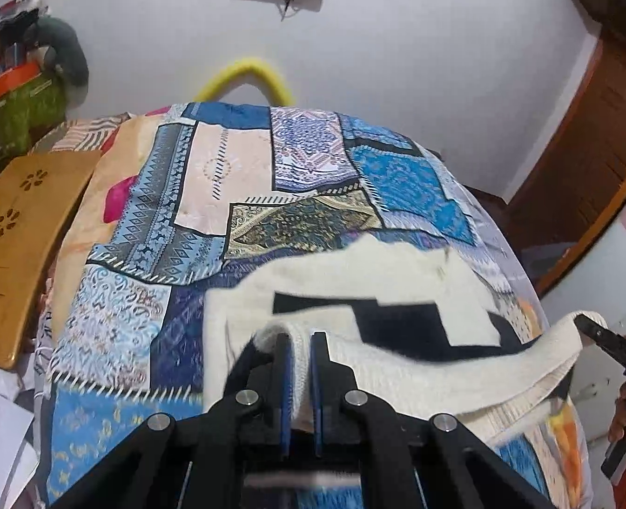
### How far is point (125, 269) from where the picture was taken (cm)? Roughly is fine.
Roughly 30 centimeters

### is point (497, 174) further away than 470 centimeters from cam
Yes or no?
No

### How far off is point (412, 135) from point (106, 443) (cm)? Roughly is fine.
Roughly 186 centimeters

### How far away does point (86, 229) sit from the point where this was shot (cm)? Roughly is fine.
Roughly 34 centimeters

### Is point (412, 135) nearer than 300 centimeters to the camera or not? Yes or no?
Yes

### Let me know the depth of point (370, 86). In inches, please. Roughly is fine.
Roughly 51 inches

